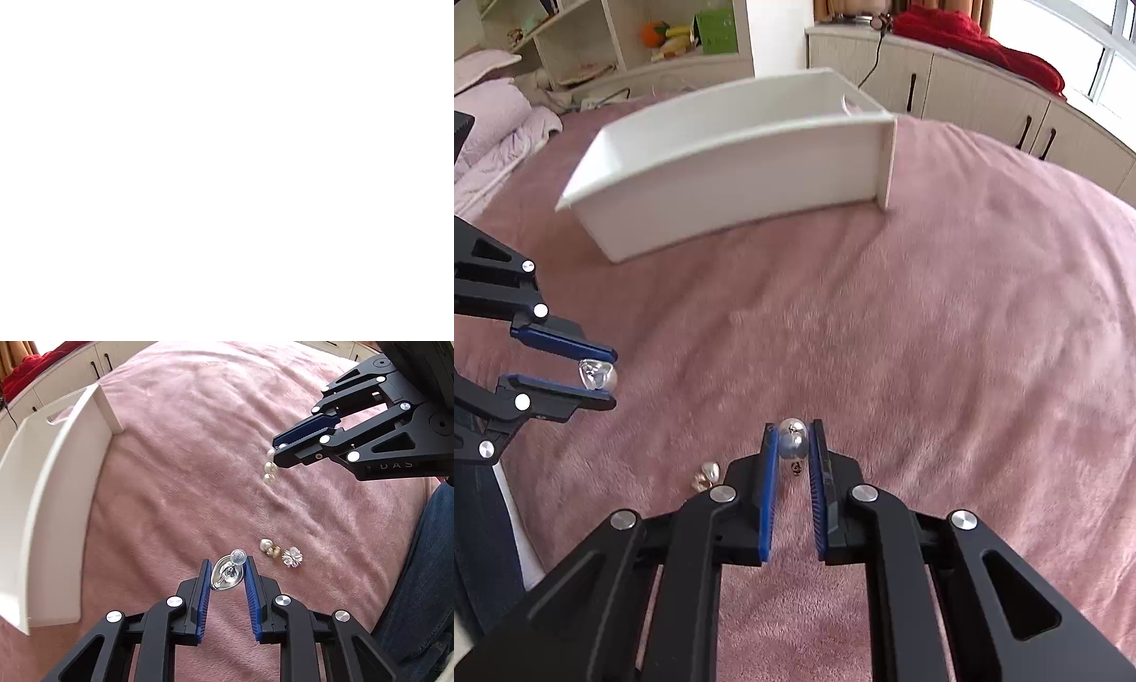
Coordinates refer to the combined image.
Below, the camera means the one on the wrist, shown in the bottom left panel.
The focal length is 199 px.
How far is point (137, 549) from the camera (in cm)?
19.7
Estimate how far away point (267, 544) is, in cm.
19.7
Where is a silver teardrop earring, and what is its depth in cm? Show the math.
Location: (227, 572)
Edges: (224, 590), (231, 552)
Apparent span = √((231 - 224)² + (590 - 552)²) = 39 px
Actual span ≈ 2.3 cm
Depth = focal length · actual span / apparent span = 199 · 2.3 / 39 = 11.7 cm
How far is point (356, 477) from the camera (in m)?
0.09
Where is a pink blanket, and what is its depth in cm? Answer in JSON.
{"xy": [190, 453], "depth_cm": 24.3}
